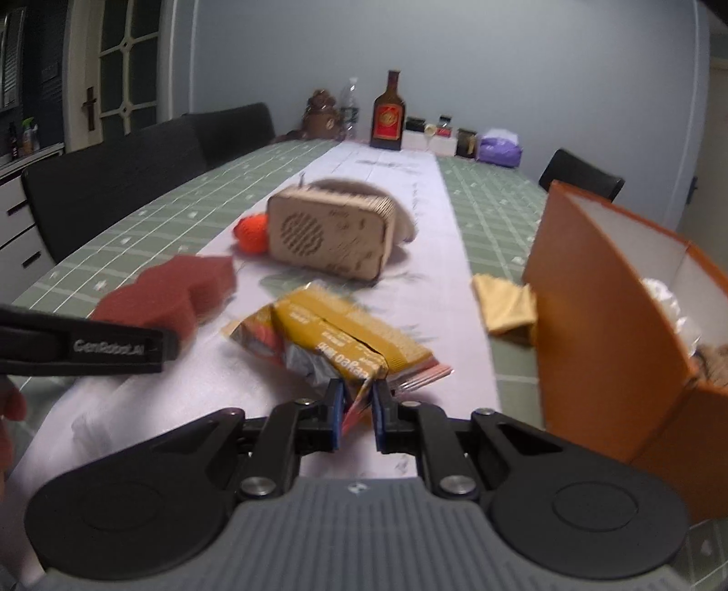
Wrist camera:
I want the one farther from the camera, pixel column 425, row 159 or pixel column 201, row 300.
=> Pixel column 425, row 159 lies farther out.
From the camera, how far is pixel column 345, row 23 (millimetres)?
=> Looks like 864 millimeters.
the depth at pixel column 69, row 338 (millimetres)?
=> It's about 104 millimeters away.
What depth would a depth sensor at the camera report for pixel column 226, row 85 (millimetres)?
=> 1027 millimeters.
Let me know the depth of pixel column 522, row 47. (in millimetres)
=> The depth is 813 millimeters.
Estimate the true distance between pixel column 522, row 47 and pixel column 493, row 289. (in millimetres)
=> Somewhere around 1086 millimeters.
Estimate the camera's range to pixel column 493, row 289. (in millimetres)
=> About 320 millimeters from the camera.
Estimate the true distance between pixel column 69, row 338 and pixel column 345, row 23. (in millimetres)
=> I get 1242 millimeters.
